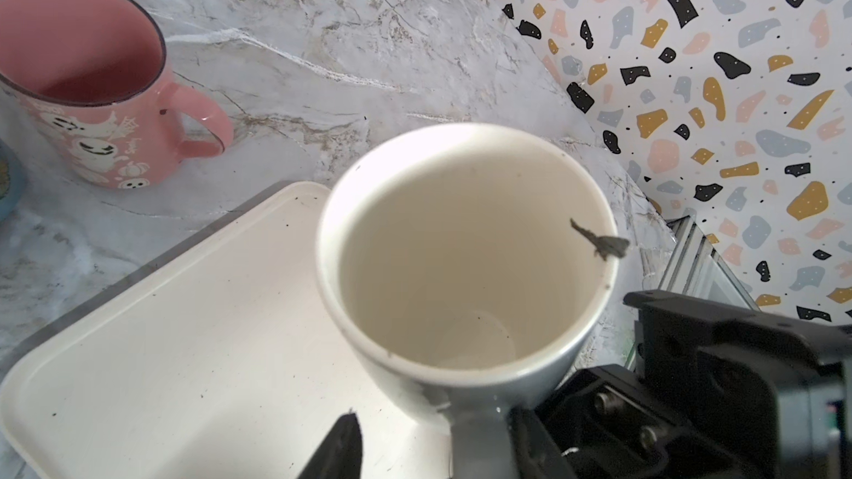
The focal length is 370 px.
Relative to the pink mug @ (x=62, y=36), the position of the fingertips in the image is lower.
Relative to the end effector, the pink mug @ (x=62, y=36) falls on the left.
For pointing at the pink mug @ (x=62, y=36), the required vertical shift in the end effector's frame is up.
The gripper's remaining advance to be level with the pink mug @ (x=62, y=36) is 21 cm.
